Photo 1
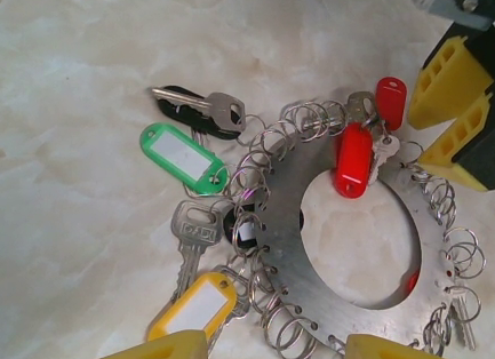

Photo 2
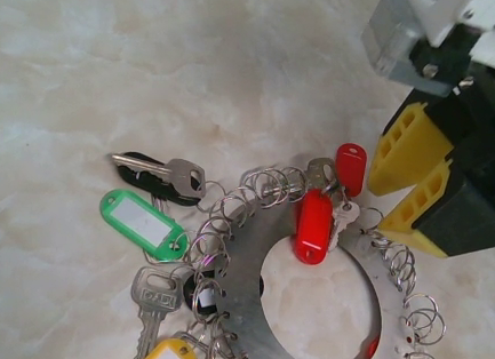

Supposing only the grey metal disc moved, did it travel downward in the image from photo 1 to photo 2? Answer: yes
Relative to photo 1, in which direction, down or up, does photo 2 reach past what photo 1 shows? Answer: up
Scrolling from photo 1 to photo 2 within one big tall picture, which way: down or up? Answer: up
